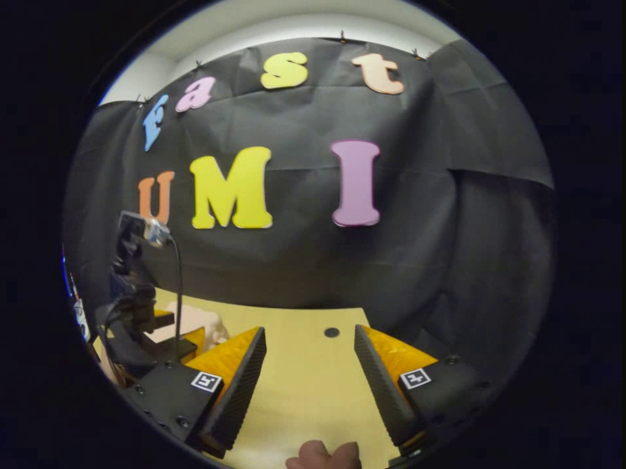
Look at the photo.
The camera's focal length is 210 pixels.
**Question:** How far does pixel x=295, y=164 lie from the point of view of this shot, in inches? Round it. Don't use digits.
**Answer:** twenty-five inches

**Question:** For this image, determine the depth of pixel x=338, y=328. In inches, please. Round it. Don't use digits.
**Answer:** twenty-five inches

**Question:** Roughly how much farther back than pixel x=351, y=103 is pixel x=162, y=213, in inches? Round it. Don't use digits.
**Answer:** five inches

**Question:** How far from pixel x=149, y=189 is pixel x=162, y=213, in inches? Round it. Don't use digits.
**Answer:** six inches

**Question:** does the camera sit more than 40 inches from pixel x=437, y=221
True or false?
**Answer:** false

